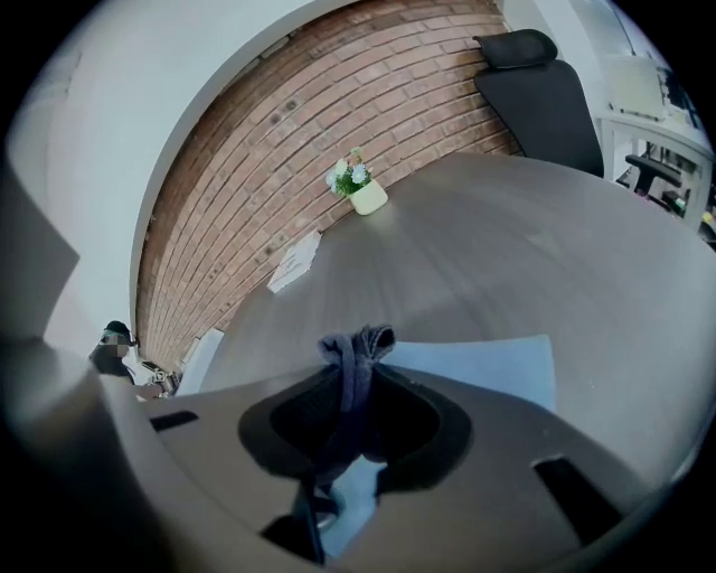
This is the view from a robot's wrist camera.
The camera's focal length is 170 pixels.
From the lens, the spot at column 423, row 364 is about 5.3 in away.
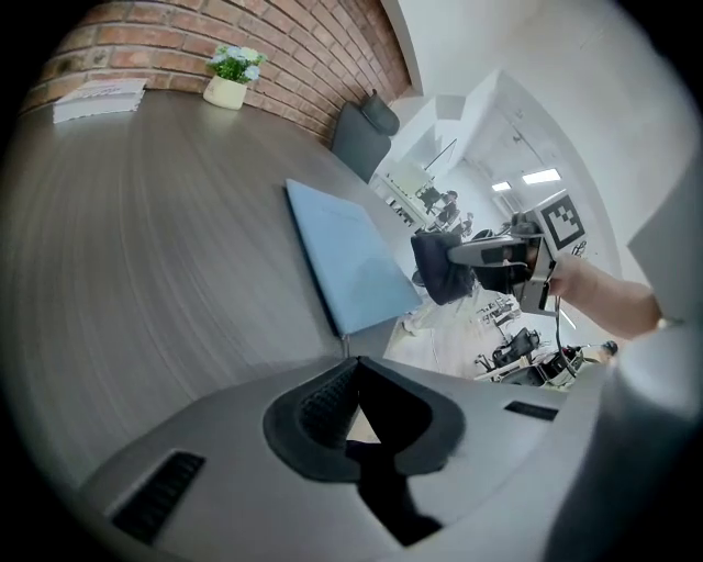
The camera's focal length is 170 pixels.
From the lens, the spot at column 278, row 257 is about 5.2 in away.
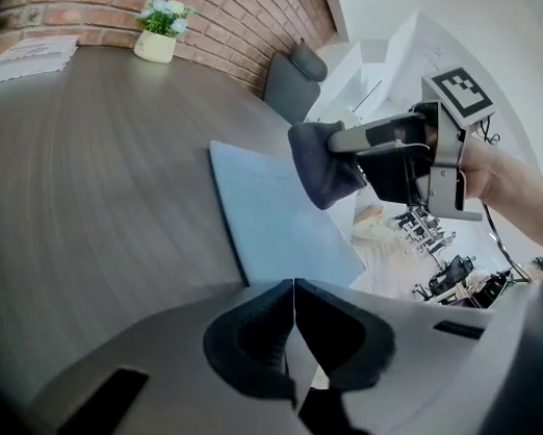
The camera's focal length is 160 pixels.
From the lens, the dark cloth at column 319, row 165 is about 6.5 in away.
